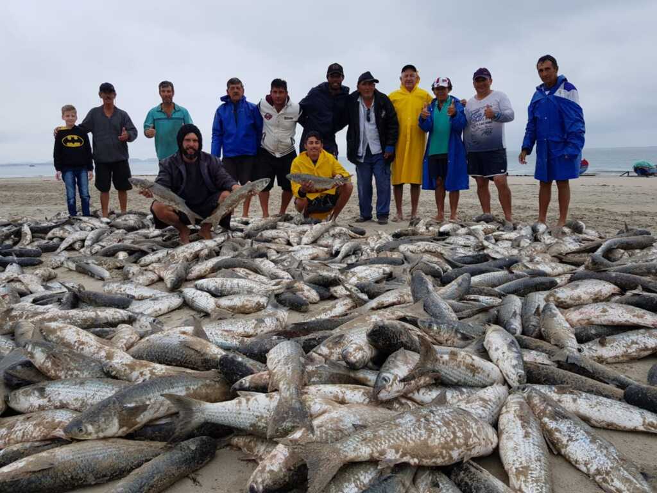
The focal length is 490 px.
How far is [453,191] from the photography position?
33.0 ft

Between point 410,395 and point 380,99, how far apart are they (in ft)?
26.1

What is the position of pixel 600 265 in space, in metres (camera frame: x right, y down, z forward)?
(3.28, 0.23, 5.94)

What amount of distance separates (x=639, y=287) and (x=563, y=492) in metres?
3.24

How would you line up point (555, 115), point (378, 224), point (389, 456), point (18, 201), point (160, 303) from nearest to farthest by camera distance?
point (389, 456)
point (160, 303)
point (555, 115)
point (378, 224)
point (18, 201)

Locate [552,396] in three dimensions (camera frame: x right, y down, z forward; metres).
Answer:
(1.41, 0.94, 3.10)

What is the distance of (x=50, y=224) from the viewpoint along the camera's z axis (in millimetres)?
9570

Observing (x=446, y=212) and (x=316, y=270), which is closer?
(x=316, y=270)

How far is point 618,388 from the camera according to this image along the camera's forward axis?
3336mm

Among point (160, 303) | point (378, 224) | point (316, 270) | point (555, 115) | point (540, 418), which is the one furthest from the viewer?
point (378, 224)

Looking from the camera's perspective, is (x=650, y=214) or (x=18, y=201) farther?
(x=18, y=201)

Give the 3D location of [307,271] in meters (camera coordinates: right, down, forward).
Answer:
(-0.27, 0.32, 6.29)

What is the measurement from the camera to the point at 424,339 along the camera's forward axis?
10.2 feet

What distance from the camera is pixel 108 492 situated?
2.48m

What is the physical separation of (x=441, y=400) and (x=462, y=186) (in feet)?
24.9

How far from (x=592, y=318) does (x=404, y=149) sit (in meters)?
6.46

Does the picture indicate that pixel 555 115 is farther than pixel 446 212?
No

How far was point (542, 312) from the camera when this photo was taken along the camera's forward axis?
4383 mm

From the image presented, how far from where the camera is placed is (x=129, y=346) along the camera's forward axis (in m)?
4.05

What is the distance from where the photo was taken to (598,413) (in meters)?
3.03

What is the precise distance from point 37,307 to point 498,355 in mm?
4567

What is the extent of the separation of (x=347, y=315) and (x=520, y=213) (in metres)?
9.66

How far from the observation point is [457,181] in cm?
985
